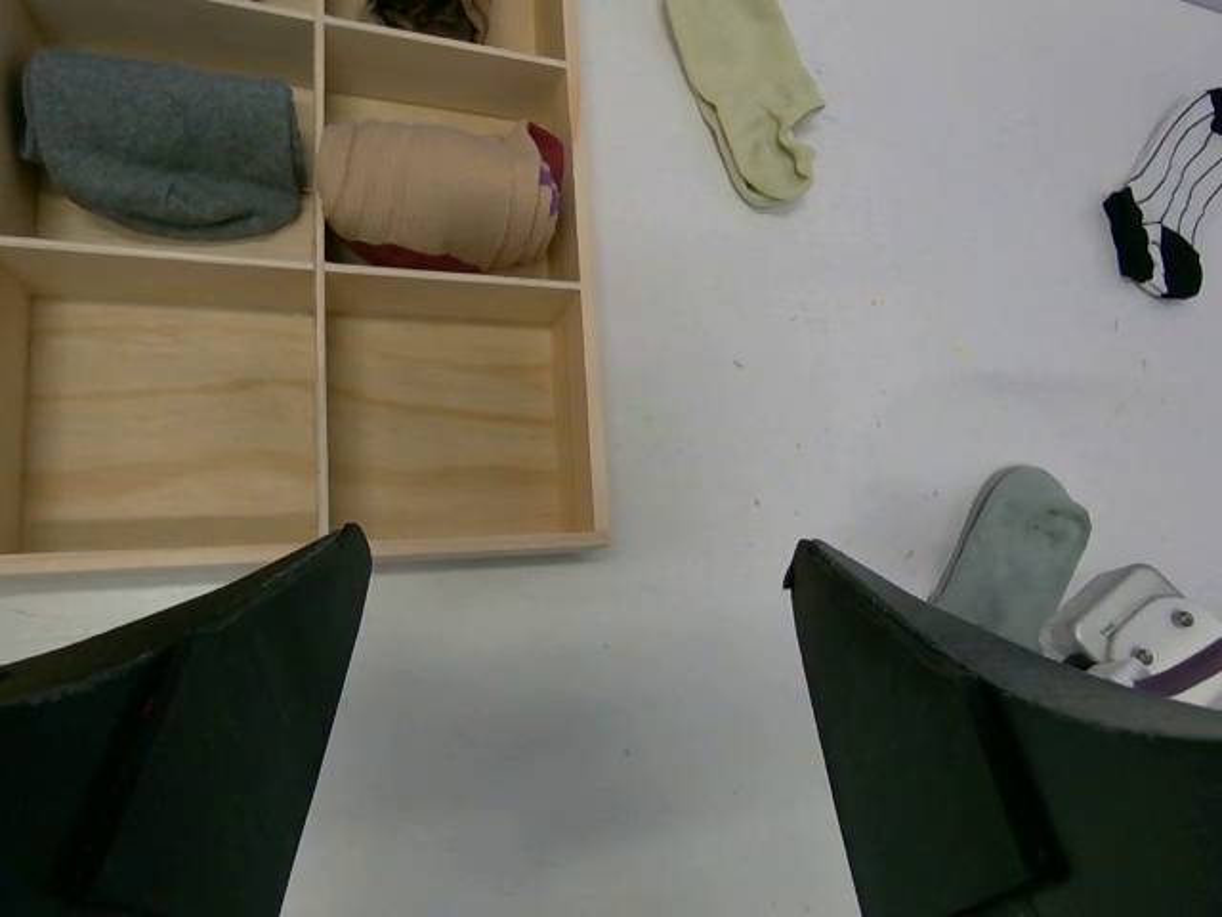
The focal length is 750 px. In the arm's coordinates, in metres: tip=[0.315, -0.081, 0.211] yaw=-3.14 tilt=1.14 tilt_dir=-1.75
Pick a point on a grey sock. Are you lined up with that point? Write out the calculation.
Grey sock: at (1012, 551)
Where the gripper would land if lowered vertically: (432, 596)
Gap right in the picture ~ 0.341 m
Gap up in the picture ~ 0.036 m
Picture right, in the arm's axes = (cos(yaw), sin(yaw)) = (cos(-3.14), sin(-3.14)) = (-1.000, -0.002)
Picture up, in the arm's axes = (-sin(yaw), cos(yaw)) = (0.002, -1.000)
Move = gap right * picture right + gap up * picture up = 0.341 * (-1.000, -0.002) + 0.036 * (0.002, -1.000) = (-0.341, -0.037) m
New position = tip + move = (0.315, -0.081) + (-0.341, -0.037) = (-0.026, -0.118) m
Length of the move = sqrt((-0.341)**2 + (-0.037)**2) = 0.343 m
Lined up (within 0.02 m)? 0.343 >= 0.02, so no
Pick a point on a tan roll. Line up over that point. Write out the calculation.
Tan roll: at (440, 191)
Where the gripper would land if lowered vertically: (432, 596)
Gap right in the picture ~ -0.017 m
Gap up in the picture ~ 0.158 m
Picture right, in the arm's axes = (cos(yaw), sin(yaw)) = (cos(-3.14), sin(-3.14)) = (-1.000, -0.002)
Picture up, in the arm's axes = (-sin(yaw), cos(yaw)) = (0.002, -1.000)
Move = gap right * picture right + gap up * picture up = -0.017 * (-1.000, -0.002) + 0.158 * (0.002, -1.000) = (0.017, -0.158) m
New position = tip + move = (0.315, -0.081) + (0.017, -0.158) = (0.332, -0.239) m
Length of the move = sqrt(0.017**2 + (-0.158)**2) = 0.159 m
Lined up before moving (within 0.02 m)? 0.159 >= 0.02, so no
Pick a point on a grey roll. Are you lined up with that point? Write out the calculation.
Grey roll: at (163, 144)
Where the gripper would land if lowered vertically: (432, 596)
Gap right in the picture ~ -0.122 m
Gap up in the picture ~ 0.167 m
Picture right, in the arm's axes = (cos(yaw), sin(yaw)) = (cos(-3.14), sin(-3.14)) = (-1.000, -0.002)
Picture up, in the arm's axes = (-sin(yaw), cos(yaw)) = (0.002, -1.000)
Move = gap right * picture right + gap up * picture up = -0.122 * (-1.000, -0.002) + 0.167 * (0.002, -1.000) = (0.122, -0.167) m
New position = tip + move = (0.315, -0.081) + (0.122, -0.167) = (0.437, -0.248) m
Length of the move = sqrt(0.122**2 + (-0.167)**2) = 0.207 m
Lined up (within 0.02 m)? 0.207 >= 0.02, so no
